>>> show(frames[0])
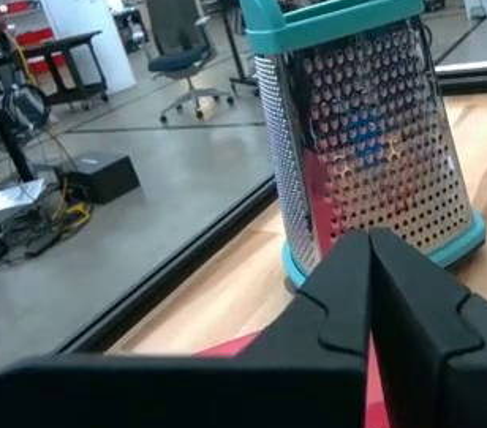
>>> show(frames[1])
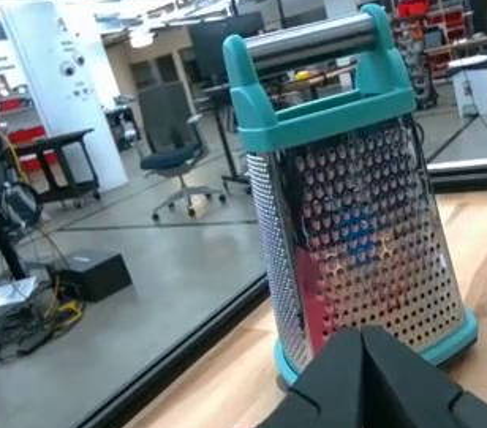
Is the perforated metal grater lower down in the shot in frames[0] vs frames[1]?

No.

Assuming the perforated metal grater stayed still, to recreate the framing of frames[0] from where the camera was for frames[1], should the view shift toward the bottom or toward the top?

Toward the bottom.

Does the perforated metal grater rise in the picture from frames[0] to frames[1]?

No.

